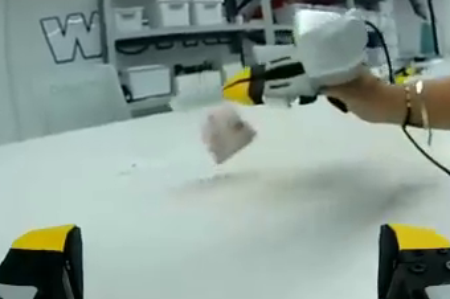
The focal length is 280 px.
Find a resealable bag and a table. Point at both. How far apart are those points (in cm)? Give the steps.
Resealable bag: pixel (226, 132), depth ≈ 39.0 cm
Table: pixel (236, 240), depth ≈ 25.6 cm
Difference in the image plane ≈ 9.7 cm
Depth difference = 39.0 - 25.6 = 13.4 cm
Total distance = √(difference in the image plane² + depth difference²) = √(9.7² + 13.4²) = 16.5 cm
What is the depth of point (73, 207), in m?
0.358
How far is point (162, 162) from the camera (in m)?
0.543
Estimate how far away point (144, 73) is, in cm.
232.2
